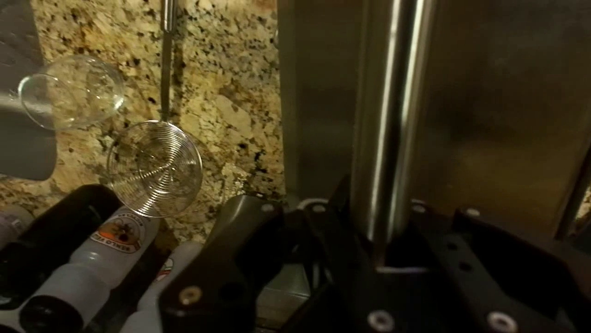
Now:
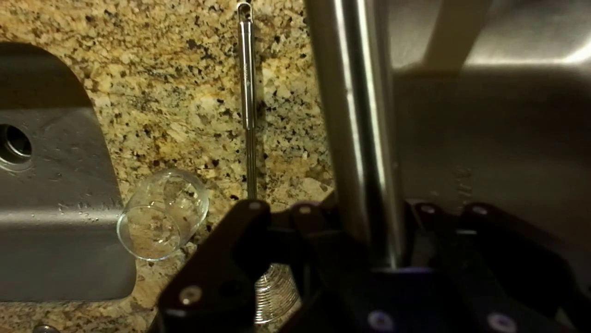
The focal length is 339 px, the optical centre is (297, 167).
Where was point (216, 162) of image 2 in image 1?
[137, 61]
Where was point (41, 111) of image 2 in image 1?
out of view
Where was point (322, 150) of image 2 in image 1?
[236, 70]
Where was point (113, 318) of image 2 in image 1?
[33, 196]
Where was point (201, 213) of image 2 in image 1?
[115, 106]
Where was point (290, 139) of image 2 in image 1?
[207, 53]
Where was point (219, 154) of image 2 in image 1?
[140, 53]
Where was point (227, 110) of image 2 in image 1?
[151, 10]
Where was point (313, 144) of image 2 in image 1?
[228, 63]
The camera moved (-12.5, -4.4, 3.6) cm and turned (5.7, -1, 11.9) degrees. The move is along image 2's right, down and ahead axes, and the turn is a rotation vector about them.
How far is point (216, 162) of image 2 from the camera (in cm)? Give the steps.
Same point in image 1: (137, 61)
Lens distortion: small
Corrected for the turn = (137, 61) rotated by (-5.7, 1, -11.9) degrees = (133, 131)
Shift in x = 133 - 216 = -83 px
Pixels from centre = 133 - 297 = -164 px
Depth = (focal length * move right - pixels from centre * move ahead) / shift = (339 * (-12.5) - (-164) * 3.6) / (-83) = (-4237.5 - (-590.4)) / (-83) = -3647.1 / (-83) = 43.9 cm
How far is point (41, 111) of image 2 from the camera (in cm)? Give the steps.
Same point in image 1: out of view, so can't triangulate
Depth by eye: about 68.1 cm
